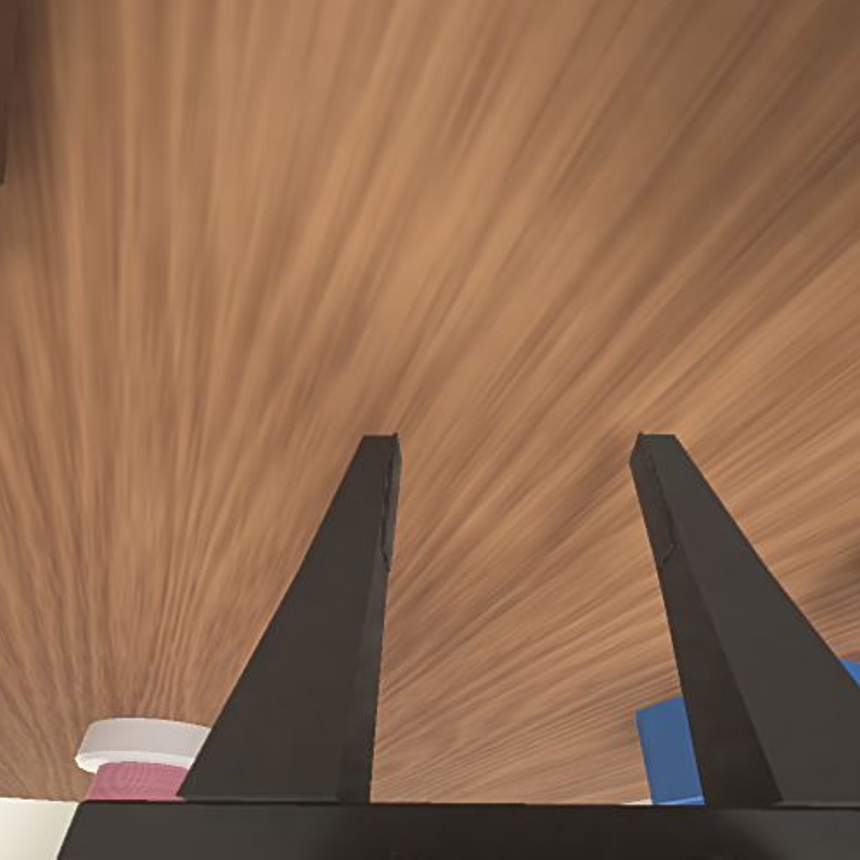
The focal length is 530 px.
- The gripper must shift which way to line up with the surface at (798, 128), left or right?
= right
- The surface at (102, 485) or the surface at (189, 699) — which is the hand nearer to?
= surface at (102, 485)
